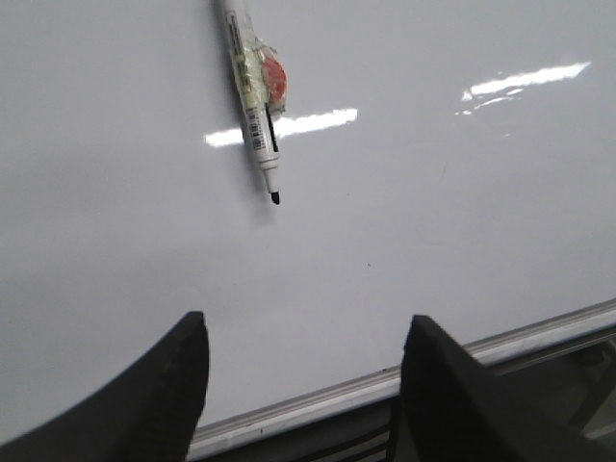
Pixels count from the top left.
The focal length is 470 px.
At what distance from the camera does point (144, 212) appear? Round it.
Estimated at 0.28 m.
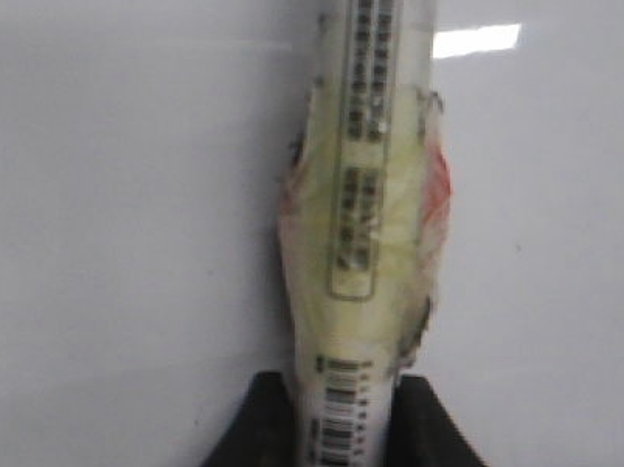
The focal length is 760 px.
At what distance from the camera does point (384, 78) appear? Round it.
Estimated at 0.09 m.
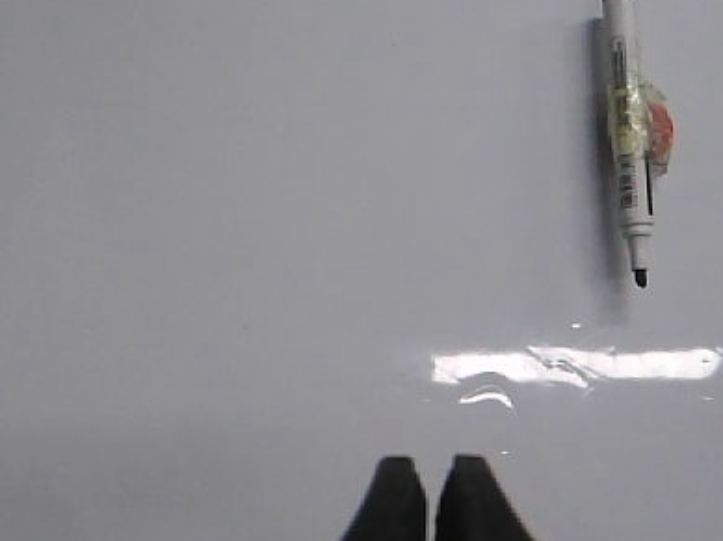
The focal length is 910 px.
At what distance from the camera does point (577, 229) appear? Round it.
Estimated at 0.40 m.
